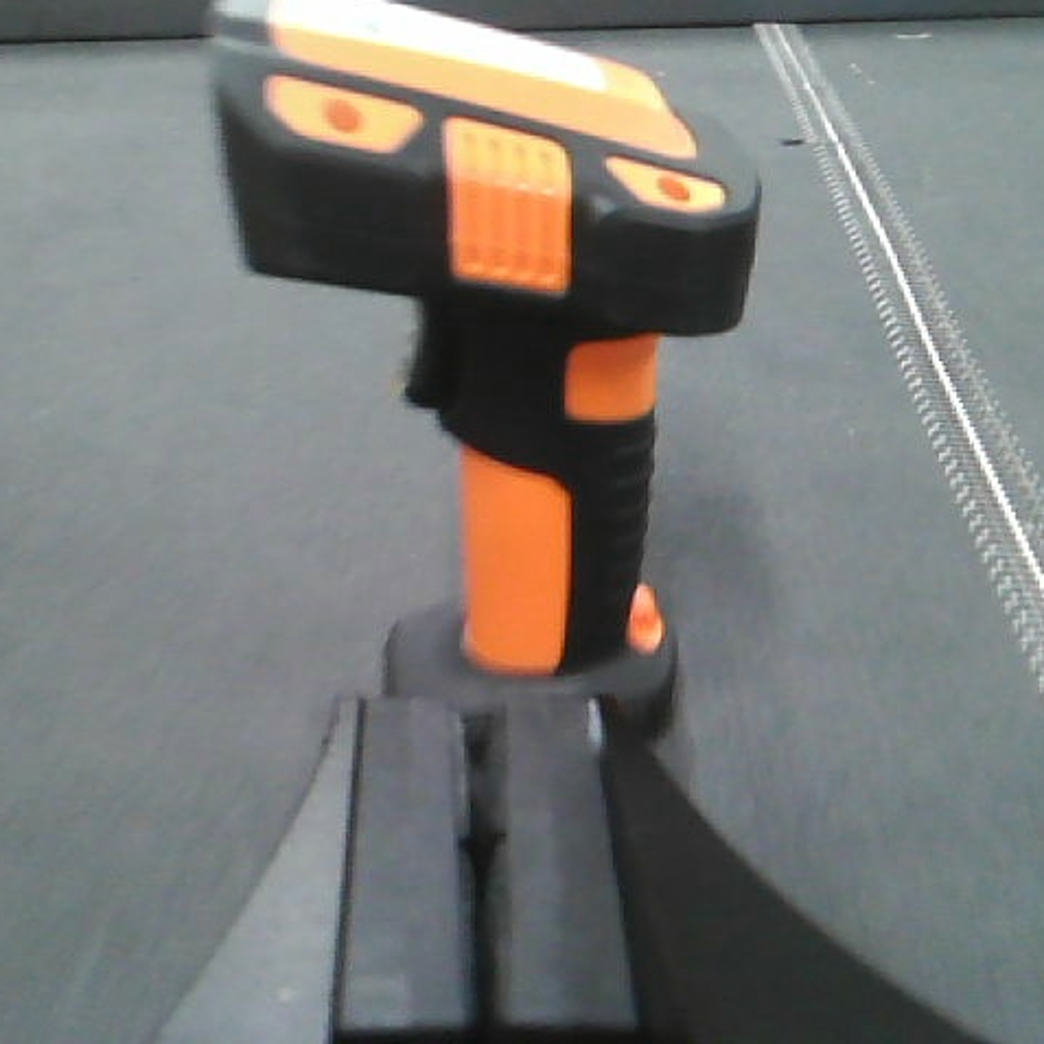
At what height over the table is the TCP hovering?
about 13.8 centimeters

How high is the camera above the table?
about 23.7 centimeters

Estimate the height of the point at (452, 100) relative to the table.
about 17.4 centimeters

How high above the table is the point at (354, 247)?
about 15.7 centimeters

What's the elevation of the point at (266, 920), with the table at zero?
about 16.1 centimeters

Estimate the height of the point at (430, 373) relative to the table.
about 11.3 centimeters

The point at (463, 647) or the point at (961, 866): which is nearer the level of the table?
the point at (961, 866)

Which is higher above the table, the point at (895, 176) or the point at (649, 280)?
the point at (649, 280)

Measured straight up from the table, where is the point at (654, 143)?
about 16.2 centimeters

